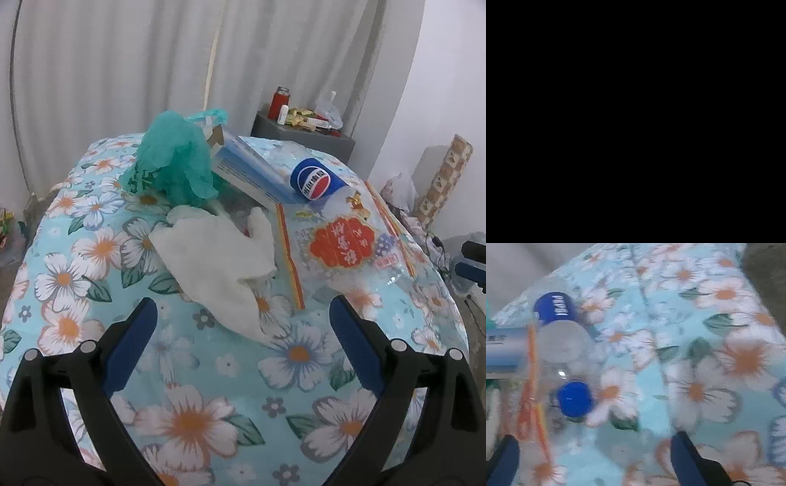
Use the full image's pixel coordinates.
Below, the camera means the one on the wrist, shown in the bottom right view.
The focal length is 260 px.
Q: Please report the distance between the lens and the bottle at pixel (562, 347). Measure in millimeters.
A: 278 mm
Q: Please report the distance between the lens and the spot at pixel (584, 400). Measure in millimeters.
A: 216 mm
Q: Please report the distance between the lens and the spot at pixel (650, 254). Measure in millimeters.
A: 368 mm
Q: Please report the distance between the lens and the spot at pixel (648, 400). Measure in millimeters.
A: 217 mm
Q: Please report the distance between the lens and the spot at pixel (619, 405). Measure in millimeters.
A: 225 mm
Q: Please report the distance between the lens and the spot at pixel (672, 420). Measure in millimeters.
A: 199 mm
